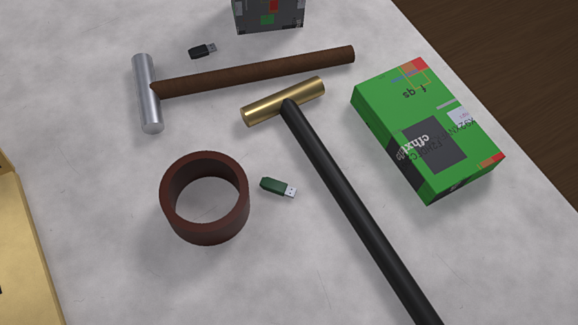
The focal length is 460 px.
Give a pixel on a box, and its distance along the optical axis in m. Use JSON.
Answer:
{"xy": [425, 129], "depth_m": 0.552}

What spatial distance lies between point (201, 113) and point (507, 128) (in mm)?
1423

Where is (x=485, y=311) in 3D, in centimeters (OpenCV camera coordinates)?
(21.0, 16.0, 49.3)

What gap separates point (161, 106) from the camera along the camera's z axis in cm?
59.4

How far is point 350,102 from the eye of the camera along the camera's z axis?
608 millimetres

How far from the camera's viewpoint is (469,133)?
55.2cm

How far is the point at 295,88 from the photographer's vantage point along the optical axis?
0.585 m

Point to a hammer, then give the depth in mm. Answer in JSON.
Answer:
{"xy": [220, 79], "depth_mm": 590}

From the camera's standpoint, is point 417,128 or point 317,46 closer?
point 417,128

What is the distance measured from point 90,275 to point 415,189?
0.378 m

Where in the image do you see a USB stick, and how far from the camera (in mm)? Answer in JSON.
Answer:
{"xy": [201, 51], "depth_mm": 628}

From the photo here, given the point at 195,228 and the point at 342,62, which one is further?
the point at 342,62

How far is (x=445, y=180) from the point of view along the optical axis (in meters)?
0.522

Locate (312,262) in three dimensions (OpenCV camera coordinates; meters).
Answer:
(0.026, 0.111, 0.509)

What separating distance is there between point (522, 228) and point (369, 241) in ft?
0.622

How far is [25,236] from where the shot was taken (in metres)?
0.496

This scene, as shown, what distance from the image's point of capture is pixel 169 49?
2.093 feet

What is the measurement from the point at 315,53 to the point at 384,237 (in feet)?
0.858

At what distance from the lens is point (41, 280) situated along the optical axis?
47.5 cm

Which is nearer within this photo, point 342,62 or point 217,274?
point 217,274
